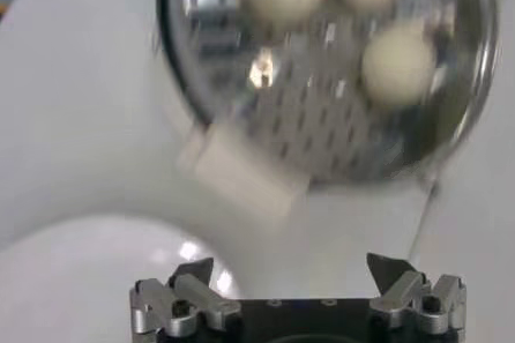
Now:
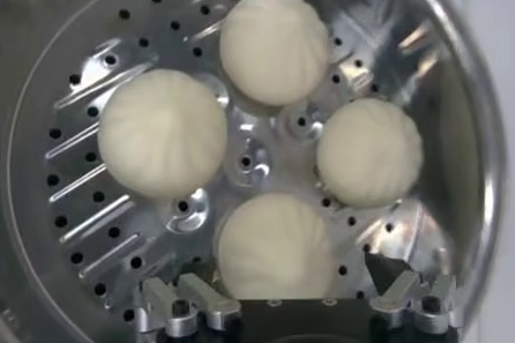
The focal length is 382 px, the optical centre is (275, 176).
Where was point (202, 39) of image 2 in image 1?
out of view
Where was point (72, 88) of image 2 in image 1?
out of view
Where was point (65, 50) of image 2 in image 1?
out of view
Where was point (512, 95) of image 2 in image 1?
[494, 111]
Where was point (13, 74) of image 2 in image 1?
out of view
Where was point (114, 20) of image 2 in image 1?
out of view
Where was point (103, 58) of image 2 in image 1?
out of view
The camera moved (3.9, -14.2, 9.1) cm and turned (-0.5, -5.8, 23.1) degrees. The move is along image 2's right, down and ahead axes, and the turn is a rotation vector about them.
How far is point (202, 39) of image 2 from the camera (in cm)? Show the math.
In image 1: out of view, so can't triangulate
Estimated depth ≈ 26.4 cm
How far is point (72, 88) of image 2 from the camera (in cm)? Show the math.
In image 1: out of view, so can't triangulate
Estimated depth ≈ 23.6 cm
